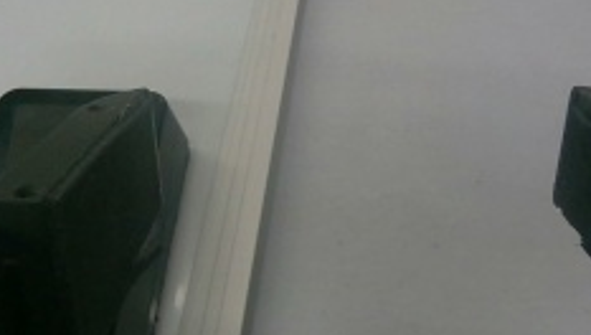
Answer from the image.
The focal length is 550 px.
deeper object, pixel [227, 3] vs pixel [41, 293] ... Pixel [227, 3].
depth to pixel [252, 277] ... 15.9 cm.
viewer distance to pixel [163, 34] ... 20.7 cm.
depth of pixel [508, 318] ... 15.4 cm.
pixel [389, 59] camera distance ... 20.1 cm.
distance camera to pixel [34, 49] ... 20.8 cm.
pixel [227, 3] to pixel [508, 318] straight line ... 14.8 cm.
